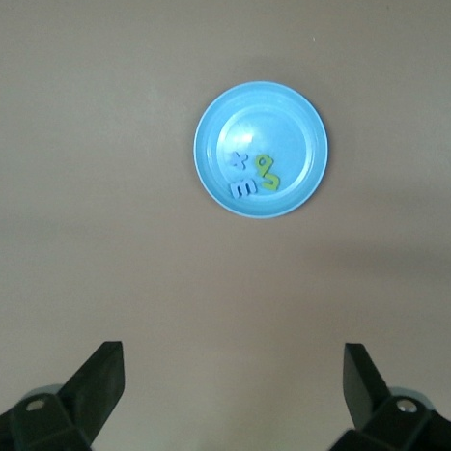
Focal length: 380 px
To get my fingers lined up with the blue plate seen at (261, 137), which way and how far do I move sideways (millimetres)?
right by 16 millimetres
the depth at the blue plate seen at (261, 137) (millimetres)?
569 millimetres
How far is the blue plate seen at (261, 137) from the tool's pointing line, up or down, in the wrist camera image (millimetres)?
up by 156 millimetres
